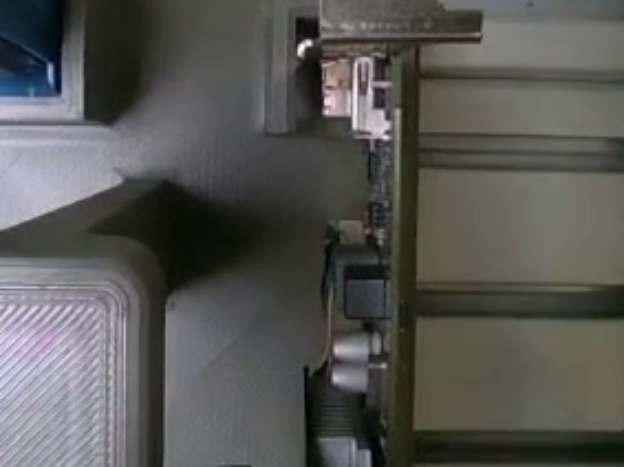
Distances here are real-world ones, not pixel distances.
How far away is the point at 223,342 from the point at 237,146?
0.05 meters

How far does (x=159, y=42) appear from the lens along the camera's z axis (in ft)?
0.70

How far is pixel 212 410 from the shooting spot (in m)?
0.23

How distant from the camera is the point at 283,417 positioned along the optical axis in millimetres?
227

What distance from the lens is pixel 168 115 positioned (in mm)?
216

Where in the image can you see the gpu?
(384, 216)

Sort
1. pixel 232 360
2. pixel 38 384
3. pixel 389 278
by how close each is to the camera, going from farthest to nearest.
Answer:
1. pixel 232 360
2. pixel 389 278
3. pixel 38 384

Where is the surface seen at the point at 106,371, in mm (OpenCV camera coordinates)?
(-19, 13, 80)

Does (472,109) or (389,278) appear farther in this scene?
(472,109)

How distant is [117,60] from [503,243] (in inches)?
4.38

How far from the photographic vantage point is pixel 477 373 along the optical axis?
0.781 feet

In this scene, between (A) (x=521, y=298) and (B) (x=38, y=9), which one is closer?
(B) (x=38, y=9)

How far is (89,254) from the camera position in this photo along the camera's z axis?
0.08m

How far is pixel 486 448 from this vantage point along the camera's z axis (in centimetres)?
24.0

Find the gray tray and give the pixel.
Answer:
[201,153]

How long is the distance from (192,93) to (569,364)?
12.4 centimetres

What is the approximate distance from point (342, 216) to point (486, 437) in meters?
0.07

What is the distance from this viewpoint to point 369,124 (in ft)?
0.47

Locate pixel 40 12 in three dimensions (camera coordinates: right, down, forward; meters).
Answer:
(-0.053, -0.044, 0.165)
